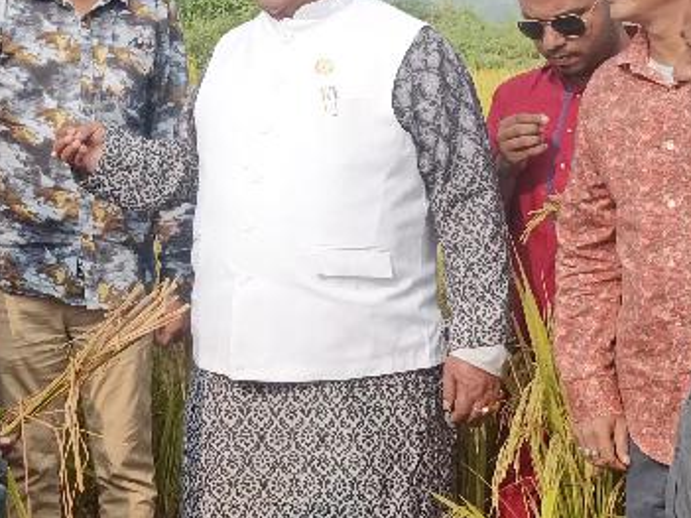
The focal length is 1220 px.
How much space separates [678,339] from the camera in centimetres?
245

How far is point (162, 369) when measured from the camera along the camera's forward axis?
3602 millimetres

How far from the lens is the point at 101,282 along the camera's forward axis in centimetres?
315

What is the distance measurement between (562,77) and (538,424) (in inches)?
34.5

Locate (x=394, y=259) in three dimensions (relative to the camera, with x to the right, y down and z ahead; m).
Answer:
(0.10, 0.00, 2.71)

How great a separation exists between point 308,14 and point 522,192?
72 centimetres

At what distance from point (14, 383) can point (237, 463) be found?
2.52 ft

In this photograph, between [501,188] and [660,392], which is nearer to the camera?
[660,392]

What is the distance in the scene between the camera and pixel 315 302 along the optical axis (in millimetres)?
2682

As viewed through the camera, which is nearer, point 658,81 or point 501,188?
point 658,81

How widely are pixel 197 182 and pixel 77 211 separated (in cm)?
35

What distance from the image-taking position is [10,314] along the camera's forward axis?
315 centimetres

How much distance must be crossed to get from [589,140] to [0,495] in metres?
1.39

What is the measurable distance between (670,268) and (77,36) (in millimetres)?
1606

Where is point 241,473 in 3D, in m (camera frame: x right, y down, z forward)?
(-0.24, 0.47, 2.75)

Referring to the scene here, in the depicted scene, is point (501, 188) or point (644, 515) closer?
point (644, 515)

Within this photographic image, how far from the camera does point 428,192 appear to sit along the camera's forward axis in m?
2.78

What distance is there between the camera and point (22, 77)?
314 centimetres

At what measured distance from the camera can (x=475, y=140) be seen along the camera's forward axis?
2729mm

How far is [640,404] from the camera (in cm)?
250

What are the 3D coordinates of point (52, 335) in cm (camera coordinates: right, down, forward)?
(-77, 21, 318)
